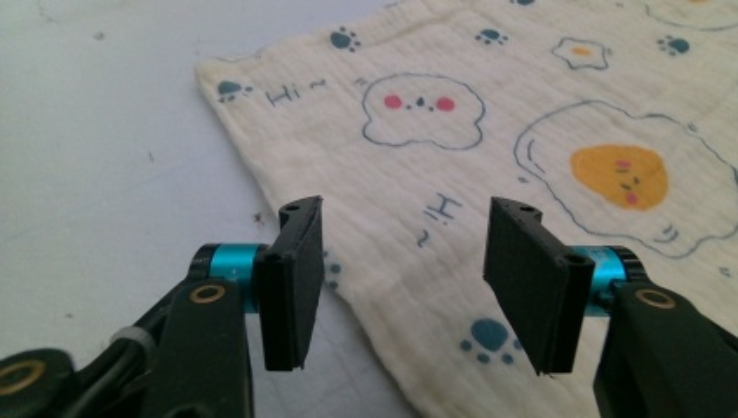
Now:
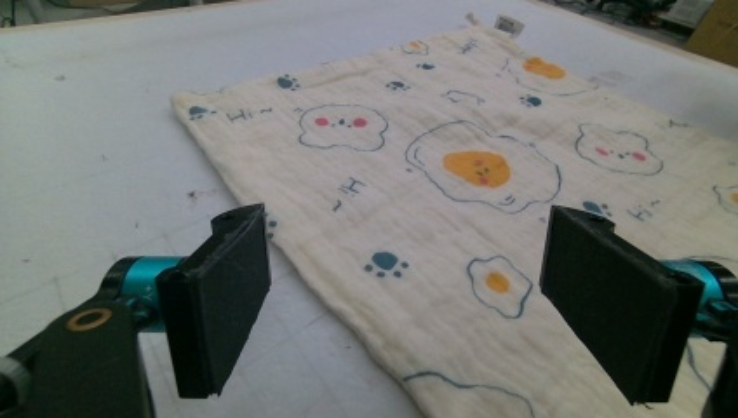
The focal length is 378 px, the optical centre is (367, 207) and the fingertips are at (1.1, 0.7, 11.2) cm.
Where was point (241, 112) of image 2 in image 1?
[284, 89]
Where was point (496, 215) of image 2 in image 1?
[652, 260]
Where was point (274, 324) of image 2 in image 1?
out of view
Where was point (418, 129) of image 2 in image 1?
[528, 112]
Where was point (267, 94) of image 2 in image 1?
[317, 59]
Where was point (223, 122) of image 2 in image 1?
[261, 105]
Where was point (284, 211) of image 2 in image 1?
[349, 247]
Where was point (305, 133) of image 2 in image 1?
[371, 121]
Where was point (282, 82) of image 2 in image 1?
[337, 39]
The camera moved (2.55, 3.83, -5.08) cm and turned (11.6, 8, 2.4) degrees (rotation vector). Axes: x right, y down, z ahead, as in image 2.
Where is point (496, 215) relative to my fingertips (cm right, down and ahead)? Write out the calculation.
Match in image 1: (652, 260)
Lens distortion: small
Without the rotation = (652, 260) rotated by (-11.6, -8, -2.4) degrees = (590, 322)
Disparity in y = 322 - 215 = 107 px
Pixels from centre = 322 - 207 = 115 px
Depth = (focal length * move down - pixels from centre * move ahead) / disparity = (378 * 3.83 - 115 * (-5.08)) / 107 = (1447.74 - (-584.2)) / 107 = 2031.94 / 107 = 19.0 cm
Right of the camera = (x - centre x) * depth / focal length = (496 - 367) * 19.0 / 378 = 6.5 cm
Down from the camera = (y - centre y) * depth / focal length = (215 - 207) * 19.0 / 378 = 0.4 cm
Offset = (right, down, depth) - fingertips = (6.5, 0.4, 19.0) - (1.1, 0.7, 11.2) = (5.4, -0.3, 7.8) cm
Between the fingers? no
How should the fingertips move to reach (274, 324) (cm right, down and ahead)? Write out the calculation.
Match in image 1: out of view, so can't triangulate
Estimated depth ~ 13.8 cm
Right of the camera = (x - centre x) * depth / focal length = (274 - 367) * 13.8 / 378 = -3.4 cm
Down from the camera = (y - centre y) * depth / focal length = (324 - 207) * 13.8 / 378 = 4.3 cm
Offset = (right, down, depth) - fingertips = (-3.4, 4.3, 13.8) - (1.1, 0.7, 11.2) = (-4.5, 3.6, 2.6) cm
Between the fingers? no
